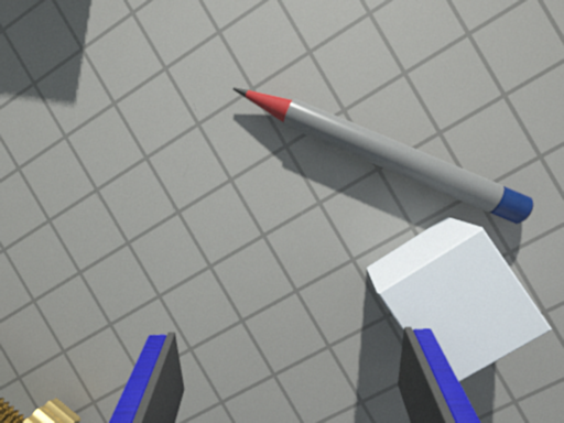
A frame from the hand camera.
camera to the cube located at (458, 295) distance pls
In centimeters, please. The depth is 11.8 centimeters.
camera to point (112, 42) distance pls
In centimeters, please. The depth is 16.2 centimeters.
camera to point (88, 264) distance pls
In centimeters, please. The depth is 17.1 centimeters.
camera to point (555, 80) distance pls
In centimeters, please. The depth is 14.3 centimeters.
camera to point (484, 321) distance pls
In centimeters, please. The depth is 11.7 centimeters.
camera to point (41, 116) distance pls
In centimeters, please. The depth is 16.8 centimeters.
